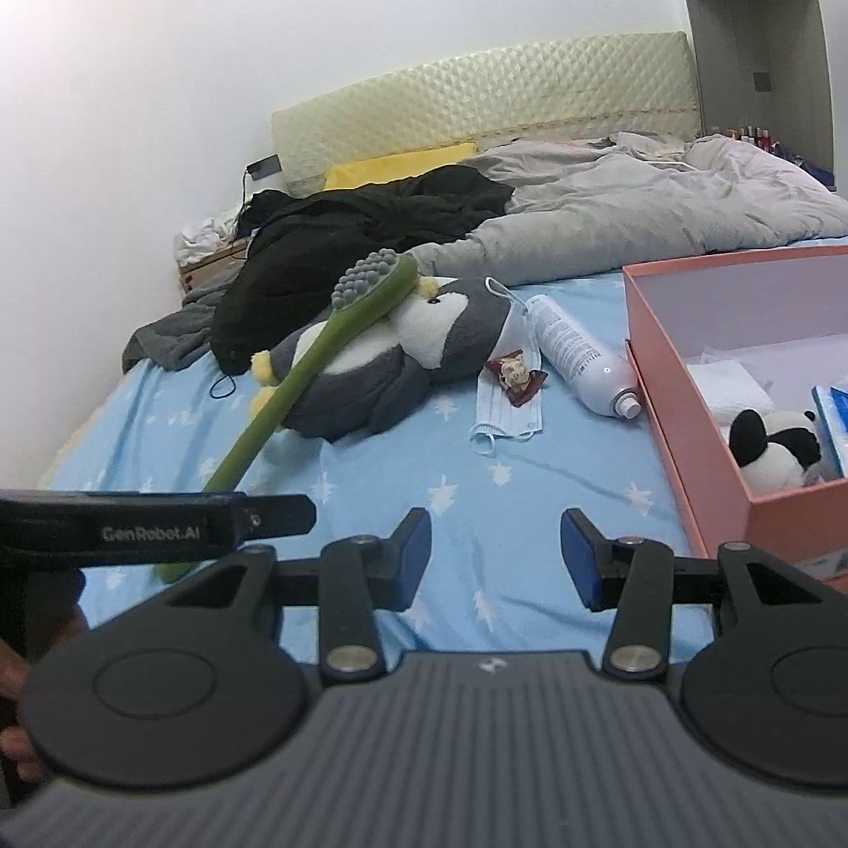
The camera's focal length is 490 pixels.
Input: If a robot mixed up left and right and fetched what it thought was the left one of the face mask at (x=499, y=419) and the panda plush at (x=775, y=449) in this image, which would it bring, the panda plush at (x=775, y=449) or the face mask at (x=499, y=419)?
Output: The panda plush
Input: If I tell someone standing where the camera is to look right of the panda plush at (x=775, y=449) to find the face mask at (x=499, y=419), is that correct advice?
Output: No
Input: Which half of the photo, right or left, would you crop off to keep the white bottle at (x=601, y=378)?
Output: Left
